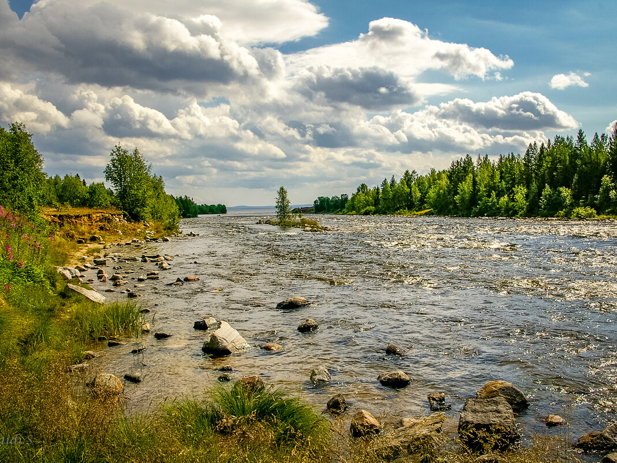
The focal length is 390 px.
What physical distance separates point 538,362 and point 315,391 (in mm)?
5538

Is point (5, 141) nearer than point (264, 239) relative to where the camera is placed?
Yes

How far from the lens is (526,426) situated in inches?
252

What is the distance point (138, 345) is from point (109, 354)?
0.87m

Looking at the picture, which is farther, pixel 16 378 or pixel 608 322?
pixel 608 322

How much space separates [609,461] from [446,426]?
2158 millimetres

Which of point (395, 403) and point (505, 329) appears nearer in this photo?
point (395, 403)

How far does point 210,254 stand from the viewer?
34.4 metres

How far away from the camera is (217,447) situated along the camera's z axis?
4605mm

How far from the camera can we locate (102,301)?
1432 centimetres

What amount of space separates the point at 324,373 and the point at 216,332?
338 centimetres

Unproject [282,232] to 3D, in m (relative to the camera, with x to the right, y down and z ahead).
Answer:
(-4.42, 0.18, 66.45)

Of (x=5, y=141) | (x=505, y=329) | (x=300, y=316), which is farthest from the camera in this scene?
(x=5, y=141)

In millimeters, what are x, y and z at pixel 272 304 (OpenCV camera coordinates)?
(-1475, 2981, 15811)

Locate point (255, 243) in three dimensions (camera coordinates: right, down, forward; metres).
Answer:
(-6.20, 1.42, 46.00)

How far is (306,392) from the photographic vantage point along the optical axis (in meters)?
7.83

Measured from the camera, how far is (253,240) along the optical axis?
166 ft

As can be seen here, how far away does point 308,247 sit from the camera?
39.1 metres

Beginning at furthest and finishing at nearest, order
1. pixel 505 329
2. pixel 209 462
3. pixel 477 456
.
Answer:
pixel 505 329, pixel 477 456, pixel 209 462

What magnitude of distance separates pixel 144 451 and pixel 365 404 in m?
4.12

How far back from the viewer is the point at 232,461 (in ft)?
14.1

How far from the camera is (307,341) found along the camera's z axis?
11195 millimetres

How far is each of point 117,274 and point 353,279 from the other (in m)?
12.9
